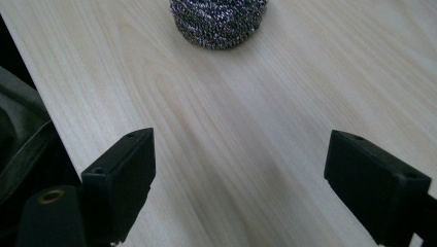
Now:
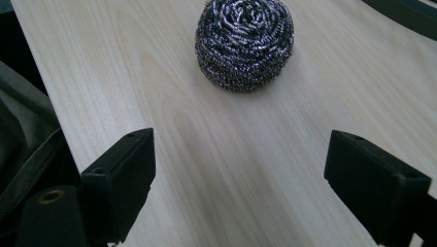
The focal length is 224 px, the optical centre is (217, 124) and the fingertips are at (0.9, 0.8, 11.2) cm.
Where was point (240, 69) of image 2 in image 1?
[214, 17]
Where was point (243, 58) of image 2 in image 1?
[216, 4]
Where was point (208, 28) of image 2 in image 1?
out of view
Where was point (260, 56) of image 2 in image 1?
[232, 1]
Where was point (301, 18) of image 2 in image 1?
out of view
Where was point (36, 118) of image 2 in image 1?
[26, 112]
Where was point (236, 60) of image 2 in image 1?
[209, 7]
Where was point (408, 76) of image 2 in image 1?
[390, 23]
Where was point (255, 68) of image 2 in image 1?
[229, 15]
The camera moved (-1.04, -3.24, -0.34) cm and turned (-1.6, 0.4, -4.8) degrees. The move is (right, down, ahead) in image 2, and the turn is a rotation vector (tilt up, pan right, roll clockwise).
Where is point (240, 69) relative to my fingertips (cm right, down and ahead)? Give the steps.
In image 1: (214, 17)
Lens distortion: small
With the camera's turn undone = (214, 17) rotated by (1.6, -0.4, 4.8) degrees = (222, 9)
Disparity in y = 9 - 69 = -60 px
Pixels from centre = 9 - 124 = -115 px
Depth = (focal length × move down - pixels from centre × move ahead) / disparity = (224 × (-3.24) - (-115) × (-0.34)) / (-60) = (-725.76 - 39.1) / (-60) = -764.86 / (-60) = 12.7 cm
Right of the camera = (x - centre x) × depth / focal length = (240 - 217) × 12.7 / 224 = 1.3 cm
Down from the camera = (y - centre y) × depth / focal length = (69 - 124) × 12.7 / 224 = -3.1 cm
Offset = (right, down, depth) - fingertips = (1.3, -3.1, 12.7) - (0.9, 0.8, 11.2) = (0.4, -3.9, 1.5) cm
Would closing now pinch that exact spot? no
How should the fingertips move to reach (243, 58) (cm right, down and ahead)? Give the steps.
In image 1: (216, 4)
Lens distortion: small
With the camera's turn undone = (216, 4) rotated by (1.6, -0.4, 4.8) degrees = (225, -4)
Disparity in y = -4 - 58 = -62 px
Pixels from centre = -4 - 124 = -128 px
Depth = (focal length × move down - pixels from centre × move ahead) / disparity = (224 × (-3.24) - (-128) × (-0.34)) / (-62) = (-725.76 - 43.52) / (-62) = -769.28 / (-62) = 12.4 cm
Right of the camera = (x - centre x) × depth / focal length = (243 - 217) × 12.4 / 224 = 1.4 cm
Down from the camera = (y - centre y) × depth / focal length = (58 - 124) × 12.4 / 224 = -3.7 cm
Offset = (right, down, depth) - fingertips = (1.4, -3.7, 12.4) - (0.9, 0.8, 11.2) = (0.5, -4.5, 1.2) cm
Would closing now pinch that exact spot? no
